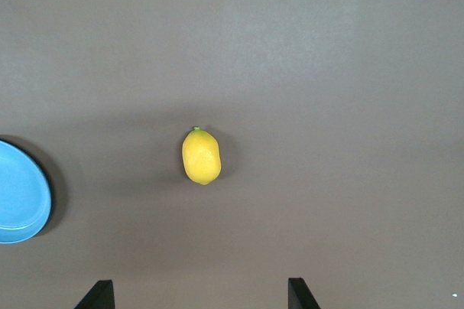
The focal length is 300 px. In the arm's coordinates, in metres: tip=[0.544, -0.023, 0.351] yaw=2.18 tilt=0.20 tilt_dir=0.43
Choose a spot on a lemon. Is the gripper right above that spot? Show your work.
Lemon: at (201, 158)
Where the gripper would land: (219, 149)
Error right in the image ≈ -0.027 m
Error up in the image ≈ -0.009 m
Image right, in the arm's axes = (cos(yaw), sin(yaw)) = (cos(2.18), sin(2.18)) = (-0.572, 0.820)
Image up, in the arm's axes = (-sin(yaw), cos(yaw)) = (-0.820, -0.572)
Move = error right · image right + error up · image up = -0.027 · (-0.572, 0.820) + (-0.009) · (-0.820, -0.572) = (0.023, -0.017) m
Goal = tip + move = (0.544, -0.023) + (0.023, -0.017) = (0.567, -0.040) m
Length of the move = √(0.023² + (-0.017)²) = 0.029 m
Lined up (within 0.02 m)? 0.029 ≥ 0.02, so no
